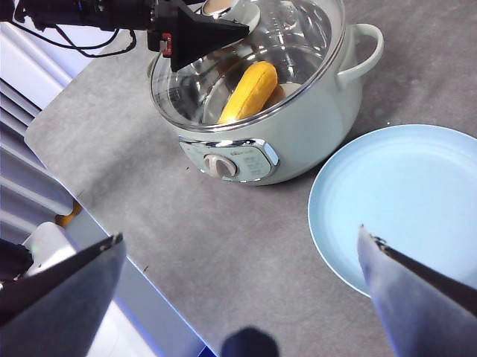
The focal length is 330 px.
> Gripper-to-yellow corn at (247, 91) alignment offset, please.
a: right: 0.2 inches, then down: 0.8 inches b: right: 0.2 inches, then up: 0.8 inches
b
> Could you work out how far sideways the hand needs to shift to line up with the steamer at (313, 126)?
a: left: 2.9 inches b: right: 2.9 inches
b
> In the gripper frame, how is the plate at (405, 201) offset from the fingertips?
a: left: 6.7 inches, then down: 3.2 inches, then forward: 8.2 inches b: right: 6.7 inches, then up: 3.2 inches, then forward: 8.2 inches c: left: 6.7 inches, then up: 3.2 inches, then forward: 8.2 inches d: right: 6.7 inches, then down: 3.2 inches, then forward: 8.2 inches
d
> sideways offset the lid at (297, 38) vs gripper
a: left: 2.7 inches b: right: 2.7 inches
b
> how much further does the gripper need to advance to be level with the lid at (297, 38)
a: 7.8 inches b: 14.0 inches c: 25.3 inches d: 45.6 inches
b
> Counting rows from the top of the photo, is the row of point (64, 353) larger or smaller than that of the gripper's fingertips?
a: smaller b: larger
b
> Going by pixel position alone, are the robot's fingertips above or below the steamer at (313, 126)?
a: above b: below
b
